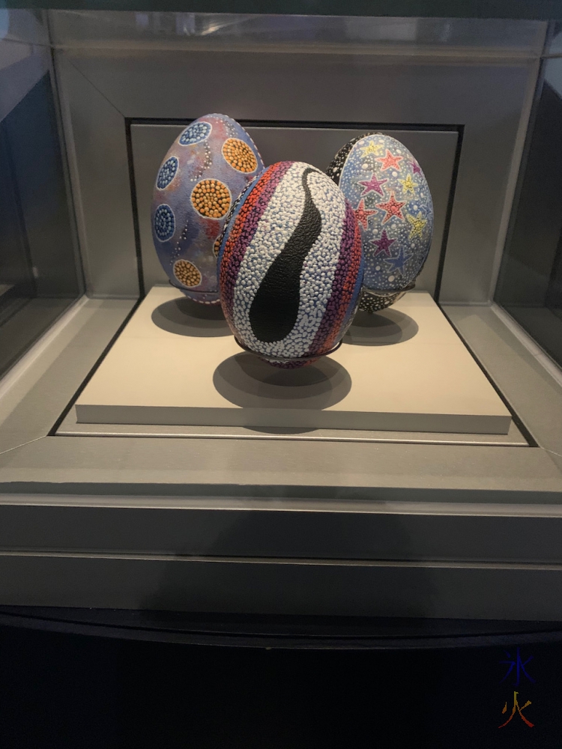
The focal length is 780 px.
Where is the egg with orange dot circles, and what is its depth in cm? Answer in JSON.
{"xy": [200, 199], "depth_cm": 53.7}
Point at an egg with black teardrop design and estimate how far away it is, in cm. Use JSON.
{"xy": [290, 264], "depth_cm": 44.3}
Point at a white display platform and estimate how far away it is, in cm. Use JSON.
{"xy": [318, 394], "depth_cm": 50.3}
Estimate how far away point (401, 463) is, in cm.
45.8
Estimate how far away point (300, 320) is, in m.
0.46
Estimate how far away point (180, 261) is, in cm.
56.2
